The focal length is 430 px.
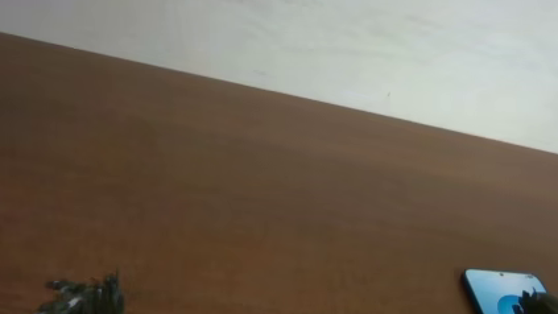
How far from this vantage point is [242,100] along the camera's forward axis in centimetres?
57.6

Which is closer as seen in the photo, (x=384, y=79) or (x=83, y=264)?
(x=83, y=264)

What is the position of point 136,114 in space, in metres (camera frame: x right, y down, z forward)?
(-0.157, -0.048, 0.499)

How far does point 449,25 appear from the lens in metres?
0.55

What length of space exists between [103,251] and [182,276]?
0.198 feet

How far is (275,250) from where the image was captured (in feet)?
1.15

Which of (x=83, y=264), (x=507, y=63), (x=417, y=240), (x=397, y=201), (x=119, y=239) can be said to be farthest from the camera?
(x=507, y=63)

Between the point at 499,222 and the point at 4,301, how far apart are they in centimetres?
43.5

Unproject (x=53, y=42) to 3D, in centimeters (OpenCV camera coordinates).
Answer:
(-30.4, -15.5, 61.9)

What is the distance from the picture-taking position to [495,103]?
595 mm

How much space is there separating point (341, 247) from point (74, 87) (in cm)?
36.3

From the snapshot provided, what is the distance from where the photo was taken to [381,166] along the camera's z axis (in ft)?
1.63

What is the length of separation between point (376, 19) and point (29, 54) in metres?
0.44

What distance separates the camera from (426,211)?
1.421 feet

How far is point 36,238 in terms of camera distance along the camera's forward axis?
32.1 centimetres

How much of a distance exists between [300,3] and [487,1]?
0.797ft

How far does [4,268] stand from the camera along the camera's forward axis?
29.5 centimetres

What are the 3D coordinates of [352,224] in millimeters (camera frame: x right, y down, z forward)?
(69, 63, 394)

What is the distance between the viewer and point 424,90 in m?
0.60

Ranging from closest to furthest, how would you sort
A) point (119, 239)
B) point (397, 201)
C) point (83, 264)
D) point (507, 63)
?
1. point (83, 264)
2. point (119, 239)
3. point (397, 201)
4. point (507, 63)

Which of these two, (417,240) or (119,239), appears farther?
(417,240)

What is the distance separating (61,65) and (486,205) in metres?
0.54

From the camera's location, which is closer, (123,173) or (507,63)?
(123,173)
